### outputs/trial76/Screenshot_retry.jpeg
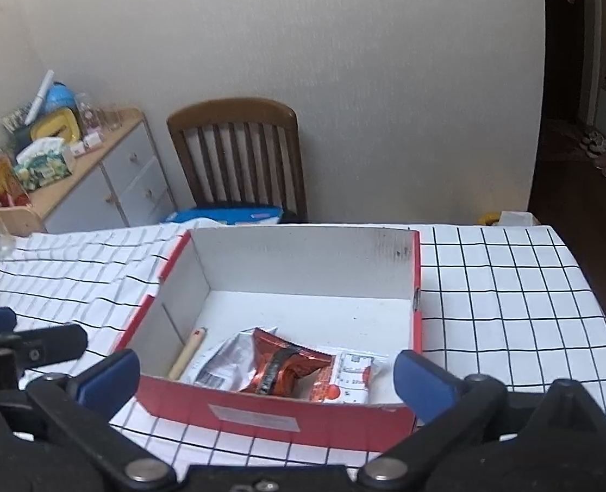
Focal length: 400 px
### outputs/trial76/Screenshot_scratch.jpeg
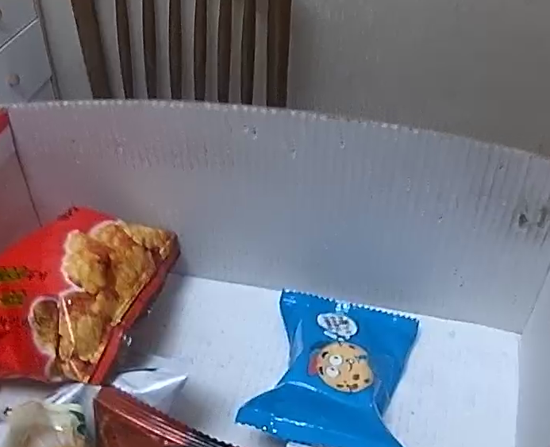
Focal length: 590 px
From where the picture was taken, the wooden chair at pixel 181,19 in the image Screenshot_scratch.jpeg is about 106 cm away.
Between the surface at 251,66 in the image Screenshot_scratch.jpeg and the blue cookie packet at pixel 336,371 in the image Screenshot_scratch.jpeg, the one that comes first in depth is the blue cookie packet at pixel 336,371 in the image Screenshot_scratch.jpeg.
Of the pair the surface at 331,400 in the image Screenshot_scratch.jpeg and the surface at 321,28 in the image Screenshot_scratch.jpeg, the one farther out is the surface at 321,28 in the image Screenshot_scratch.jpeg.
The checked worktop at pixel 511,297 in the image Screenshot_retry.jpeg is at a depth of 47 cm.
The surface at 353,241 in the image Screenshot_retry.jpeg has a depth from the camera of 46 cm.
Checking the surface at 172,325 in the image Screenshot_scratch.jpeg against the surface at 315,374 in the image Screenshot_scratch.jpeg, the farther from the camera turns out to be the surface at 172,325 in the image Screenshot_scratch.jpeg.
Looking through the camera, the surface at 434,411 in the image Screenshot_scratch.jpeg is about 26 cm away.
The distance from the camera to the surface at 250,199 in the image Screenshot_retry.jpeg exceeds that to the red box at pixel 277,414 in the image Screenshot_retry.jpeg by 105 cm.
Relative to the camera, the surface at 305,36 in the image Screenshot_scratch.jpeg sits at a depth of 107 cm.
